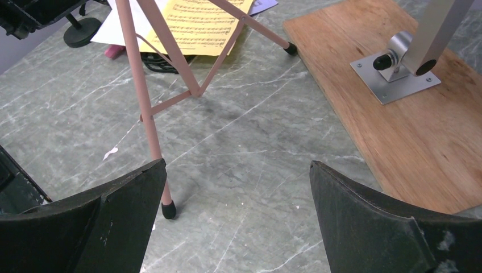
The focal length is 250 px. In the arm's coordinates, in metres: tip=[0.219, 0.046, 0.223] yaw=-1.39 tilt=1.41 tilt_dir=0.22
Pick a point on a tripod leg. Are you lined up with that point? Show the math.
Tripod leg: at (266, 31)
Where the gripper would land if lowered straight down: (274, 229)
Offset right in the picture ≈ 0.011 m (measured in the arm's xy plane; from this camera angle, the point appears left of the landing spot)
Offset up in the picture ≈ 0.322 m
Picture right, in the arm's axes = (cos(yaw), sin(yaw)) = (cos(-1.39), sin(-1.39)) = (0.180, -0.984)
Picture up, in the arm's axes = (-sin(yaw), cos(yaw)) = (0.984, 0.180)
Move = offset right × picture right + offset up × picture up = 0.011 × (0.180, -0.984) + 0.322 × (0.984, 0.180) = (0.319, 0.047) m
New position = tip + move = (0.219, 0.046) + (0.319, 0.047) = (0.538, 0.093) m
Distance to move = √(0.319² + 0.047²) = 0.322 m
Lined up (within 0.02 m)? 0.322 ≥ 0.02, so no
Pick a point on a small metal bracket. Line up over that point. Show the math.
Small metal bracket: at (389, 91)
Where the gripper would land if lowered straight down: (274, 229)
Offset right in the picture ≈ 0.195 m
Offset up in the picture ≈ 0.198 m
Picture right, in the arm's axes = (cos(yaw), sin(yaw)) = (cos(-1.39), sin(-1.39)) = (0.180, -0.984)
Picture up, in the arm's axes = (-sin(yaw), cos(yaw)) = (0.984, 0.180)
Move = offset right × picture right + offset up × picture up = 0.195 × (0.180, -0.984) + 0.198 × (0.984, 0.180) = (0.230, -0.156) m
New position = tip + move = (0.219, 0.046) + (0.230, -0.156) = (0.449, -0.110) m
Distance to move = √(0.230² + (-0.156)²) = 0.278 m
Lined up to begin with (within 0.02 m)? 0.278 ≥ 0.02, so no
